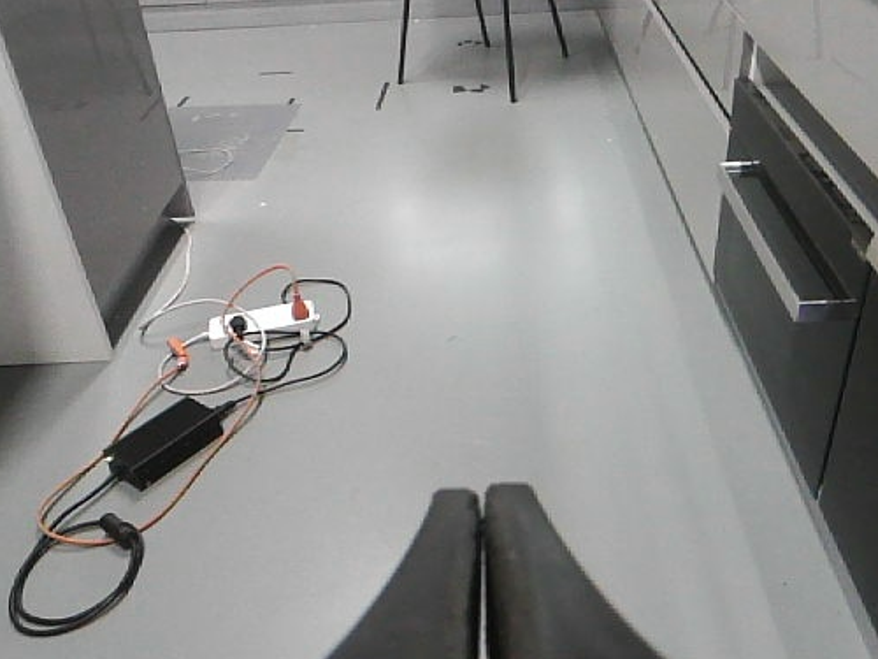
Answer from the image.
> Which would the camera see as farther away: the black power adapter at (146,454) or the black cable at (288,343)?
the black cable
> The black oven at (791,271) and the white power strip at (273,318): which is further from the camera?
the white power strip
